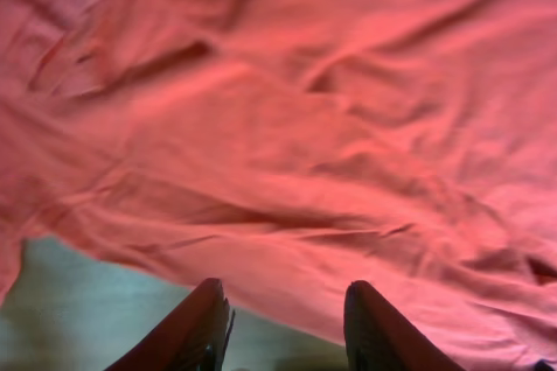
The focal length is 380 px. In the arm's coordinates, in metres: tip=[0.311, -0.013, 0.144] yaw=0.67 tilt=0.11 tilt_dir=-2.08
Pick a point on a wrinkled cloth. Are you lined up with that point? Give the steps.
Wrinkled cloth: pixel (322, 126)
Going straight down, the gripper lands at: (310, 104)
Error right in the image: about 0.007 m
Error up in the image: about -0.013 m
Image right, in the arm's axes = (cos(yaw), sin(yaw)) = (cos(0.67), sin(0.67)) = (0.784, 0.621)
Image up, in the arm's axes = (-sin(yaw), cos(yaw)) = (-0.621, 0.784)
Move = error right * image right + error up * image up = 0.007 * (0.784, 0.621) + (-0.013) * (-0.621, 0.784) = (0.014, -0.006) m
Goal = tip + move = (0.311, -0.013) + (0.014, -0.006) = (0.325, -0.019) m
Length of the move = sqrt(0.014^2 + (-0.006)^2) = 0.015 m
Lined up (within 0.02 m)? 0.015 < 0.02, so yes
